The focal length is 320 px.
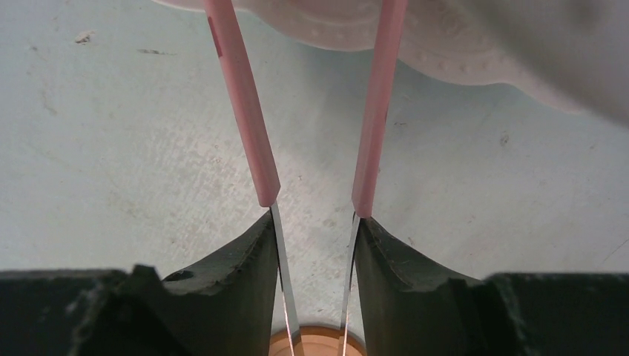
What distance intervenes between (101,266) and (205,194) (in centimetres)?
9.8

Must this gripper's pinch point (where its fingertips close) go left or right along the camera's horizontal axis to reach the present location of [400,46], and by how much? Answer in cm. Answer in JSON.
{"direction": "right", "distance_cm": 3.4}

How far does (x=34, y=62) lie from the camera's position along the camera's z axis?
0.495 ft

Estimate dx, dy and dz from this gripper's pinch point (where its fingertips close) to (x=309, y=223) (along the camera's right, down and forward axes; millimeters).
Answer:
(-4, 9, 43)

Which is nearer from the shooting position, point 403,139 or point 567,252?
point 403,139

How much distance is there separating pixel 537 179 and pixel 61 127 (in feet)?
0.85

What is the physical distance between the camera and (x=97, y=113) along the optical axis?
0.531 ft

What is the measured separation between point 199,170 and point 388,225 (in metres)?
0.11

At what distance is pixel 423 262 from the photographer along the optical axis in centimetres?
8.6

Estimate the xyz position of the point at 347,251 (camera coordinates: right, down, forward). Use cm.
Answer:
(1.9, 4.6, 20.2)

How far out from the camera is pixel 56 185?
0.18 metres

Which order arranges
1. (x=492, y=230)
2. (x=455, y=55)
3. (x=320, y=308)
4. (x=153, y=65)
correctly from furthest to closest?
(x=320, y=308), (x=492, y=230), (x=153, y=65), (x=455, y=55)

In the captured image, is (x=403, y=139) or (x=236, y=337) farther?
(x=403, y=139)

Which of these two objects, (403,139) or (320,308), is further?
(320,308)

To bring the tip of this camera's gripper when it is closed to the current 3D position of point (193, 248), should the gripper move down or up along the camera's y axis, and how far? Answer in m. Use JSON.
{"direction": "down", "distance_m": 0.027}

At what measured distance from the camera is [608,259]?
0.661ft

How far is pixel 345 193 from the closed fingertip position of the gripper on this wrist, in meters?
0.04

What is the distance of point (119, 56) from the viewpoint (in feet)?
0.49

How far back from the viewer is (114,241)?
7.92 inches

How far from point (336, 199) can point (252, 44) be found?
92 millimetres

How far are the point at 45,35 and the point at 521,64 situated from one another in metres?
0.21

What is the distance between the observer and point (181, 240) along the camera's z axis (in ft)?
0.66

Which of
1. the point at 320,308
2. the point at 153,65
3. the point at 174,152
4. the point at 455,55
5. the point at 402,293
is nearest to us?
the point at 402,293

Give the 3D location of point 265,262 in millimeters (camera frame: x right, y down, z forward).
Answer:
(-18, 29, 108)

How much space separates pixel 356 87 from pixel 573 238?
0.17 m

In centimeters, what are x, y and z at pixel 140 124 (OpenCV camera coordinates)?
(-9.2, -2.8, 16.4)

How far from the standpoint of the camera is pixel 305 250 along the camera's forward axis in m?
0.20
